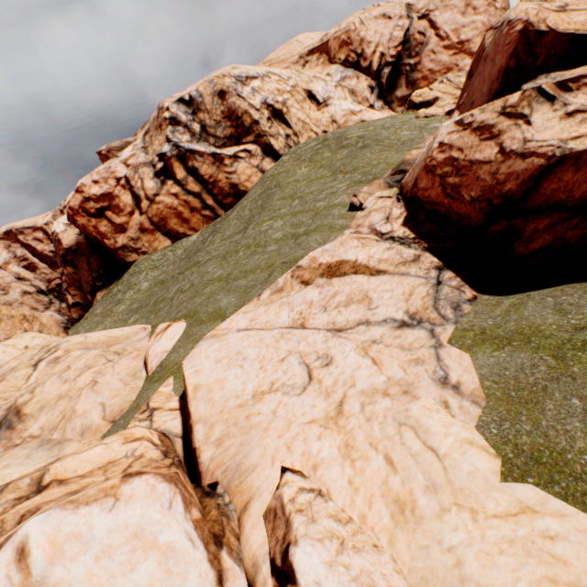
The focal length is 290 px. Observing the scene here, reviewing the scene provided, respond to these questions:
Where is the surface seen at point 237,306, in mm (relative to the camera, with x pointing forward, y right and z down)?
(12578, -2417, 570)

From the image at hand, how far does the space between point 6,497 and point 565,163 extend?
43.8 ft

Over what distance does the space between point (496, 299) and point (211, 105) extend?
36.0 metres

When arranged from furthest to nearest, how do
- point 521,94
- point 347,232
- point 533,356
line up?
point 347,232 > point 521,94 > point 533,356

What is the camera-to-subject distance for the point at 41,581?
3.45m

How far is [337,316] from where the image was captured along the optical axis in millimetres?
9023

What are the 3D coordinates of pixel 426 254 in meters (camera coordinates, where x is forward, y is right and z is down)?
(9.67, 4.40, -1.28)

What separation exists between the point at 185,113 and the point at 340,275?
33.6 meters

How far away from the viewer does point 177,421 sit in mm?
8289

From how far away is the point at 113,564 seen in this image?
3678 mm

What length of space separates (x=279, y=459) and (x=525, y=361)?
18.1ft

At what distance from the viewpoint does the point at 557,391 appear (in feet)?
18.0

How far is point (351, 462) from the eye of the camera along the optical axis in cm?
545

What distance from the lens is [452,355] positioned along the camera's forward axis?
7.19 meters

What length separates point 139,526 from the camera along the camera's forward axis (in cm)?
391

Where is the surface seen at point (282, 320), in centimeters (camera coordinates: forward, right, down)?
(944, -37, 87)

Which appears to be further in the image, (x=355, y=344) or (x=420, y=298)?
(x=420, y=298)

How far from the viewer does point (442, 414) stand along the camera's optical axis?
19.7ft

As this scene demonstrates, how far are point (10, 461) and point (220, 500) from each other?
7.79m

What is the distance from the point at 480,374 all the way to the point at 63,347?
58.9ft

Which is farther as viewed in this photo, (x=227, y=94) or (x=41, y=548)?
(x=227, y=94)

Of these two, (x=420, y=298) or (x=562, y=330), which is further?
(x=420, y=298)

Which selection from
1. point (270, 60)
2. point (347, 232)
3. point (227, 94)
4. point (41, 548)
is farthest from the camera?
point (270, 60)
